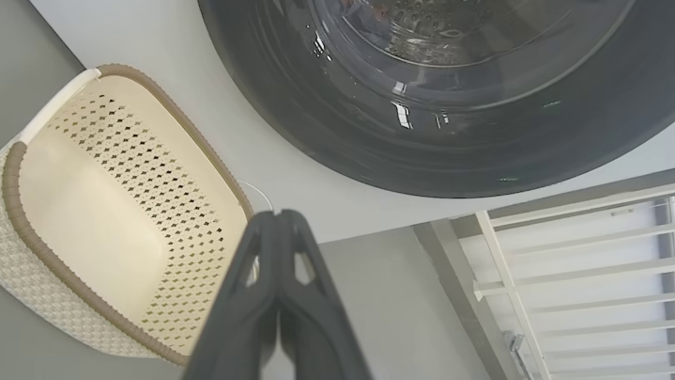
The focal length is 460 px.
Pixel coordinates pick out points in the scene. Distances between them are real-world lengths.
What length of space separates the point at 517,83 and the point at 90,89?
0.403m

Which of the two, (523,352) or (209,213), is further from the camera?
(523,352)

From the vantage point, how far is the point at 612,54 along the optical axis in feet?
1.293

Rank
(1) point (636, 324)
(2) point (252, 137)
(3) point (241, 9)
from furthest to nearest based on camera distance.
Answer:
1. (1) point (636, 324)
2. (2) point (252, 137)
3. (3) point (241, 9)

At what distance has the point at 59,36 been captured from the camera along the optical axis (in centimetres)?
46.2

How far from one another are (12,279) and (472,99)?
42.8cm

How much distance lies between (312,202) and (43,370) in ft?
1.083

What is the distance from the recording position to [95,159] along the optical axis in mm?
491

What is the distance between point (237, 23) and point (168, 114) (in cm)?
13.1

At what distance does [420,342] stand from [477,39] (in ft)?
3.452

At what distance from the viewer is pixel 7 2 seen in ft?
1.414

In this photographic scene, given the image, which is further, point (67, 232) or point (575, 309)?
point (575, 309)

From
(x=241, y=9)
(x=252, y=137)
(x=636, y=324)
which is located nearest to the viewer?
(x=241, y=9)

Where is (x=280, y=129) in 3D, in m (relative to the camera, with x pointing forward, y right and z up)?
(0.462, -0.058, 0.061)

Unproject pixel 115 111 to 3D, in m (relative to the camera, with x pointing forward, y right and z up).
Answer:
(0.450, -0.231, 0.080)

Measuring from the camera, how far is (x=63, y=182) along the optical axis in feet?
1.509

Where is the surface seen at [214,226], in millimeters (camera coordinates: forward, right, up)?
(547, -148, -44)

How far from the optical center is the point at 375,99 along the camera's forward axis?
0.448 metres

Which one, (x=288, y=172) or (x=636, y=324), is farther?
(x=636, y=324)

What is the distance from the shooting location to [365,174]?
0.481 metres

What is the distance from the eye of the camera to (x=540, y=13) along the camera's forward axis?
401 mm

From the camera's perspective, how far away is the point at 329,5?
421mm

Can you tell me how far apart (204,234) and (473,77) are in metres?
0.351
